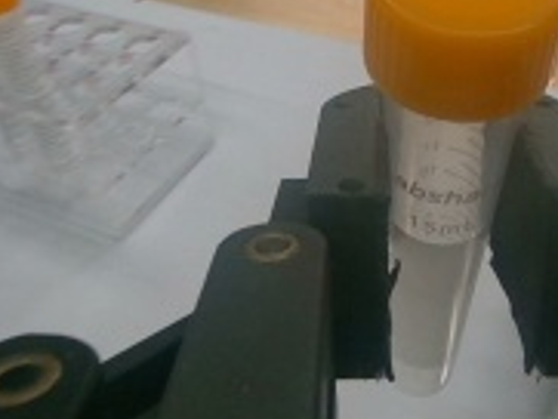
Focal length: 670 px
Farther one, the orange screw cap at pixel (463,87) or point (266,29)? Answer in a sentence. Out of the orange screw cap at pixel (463,87) and point (266,29), the one further from the camera is point (266,29).
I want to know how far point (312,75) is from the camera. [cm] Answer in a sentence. Point (312,75) lies at roughly 42.5 centimetres from the camera.
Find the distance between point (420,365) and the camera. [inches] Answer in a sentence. The range from the camera to point (420,365) is 5.2 inches.
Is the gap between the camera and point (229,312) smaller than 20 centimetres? yes
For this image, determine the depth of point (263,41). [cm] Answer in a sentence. The depth of point (263,41) is 46.1 centimetres.
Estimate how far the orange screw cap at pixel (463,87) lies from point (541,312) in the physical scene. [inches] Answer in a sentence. distance from point (541,312) to the orange screw cap at pixel (463,87) is roughly 1.3 inches
